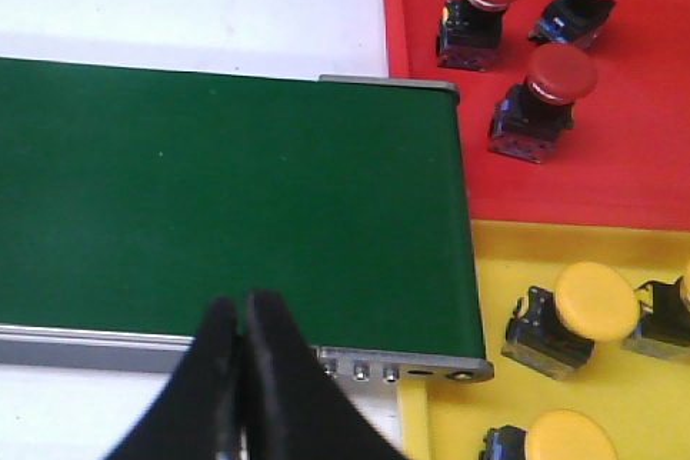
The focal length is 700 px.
[request] A card covers exactly one half of the image, right or left. Which half must it be if the red tray near (625, 170) is showing?
[reply] Left.
[request] To keep the red tray near (625, 170) in view, which half of the photo should you cover, the right or left?
[reply] Left.
